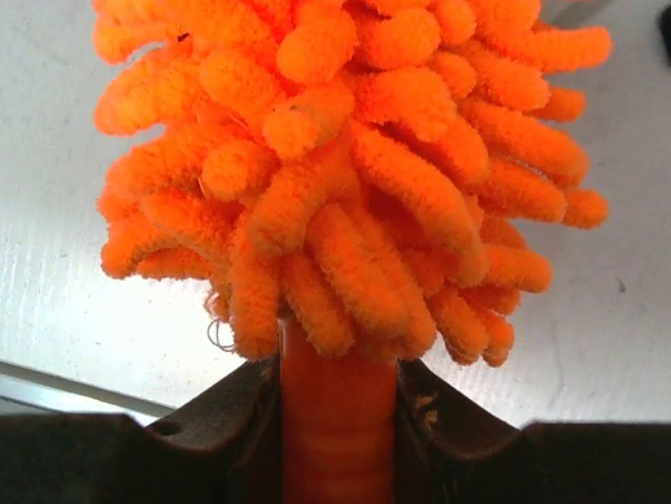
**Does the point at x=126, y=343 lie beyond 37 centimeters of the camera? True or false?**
false

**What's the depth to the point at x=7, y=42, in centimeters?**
The camera is separated from the point at x=7, y=42 by 19.3 centimeters.

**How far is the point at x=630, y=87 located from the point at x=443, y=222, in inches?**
As the crow flies, the point at x=630, y=87 to the point at x=443, y=222 is 5.8 inches.

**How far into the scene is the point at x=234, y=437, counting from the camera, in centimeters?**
Along the camera's viewing axis, the point at x=234, y=437 is 6.8 centimeters out.

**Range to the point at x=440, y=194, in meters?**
Relative to the camera, the point at x=440, y=194 sits at a depth of 0.079 meters.

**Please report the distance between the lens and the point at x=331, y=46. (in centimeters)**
The depth of the point at x=331, y=46 is 7.6 centimeters.

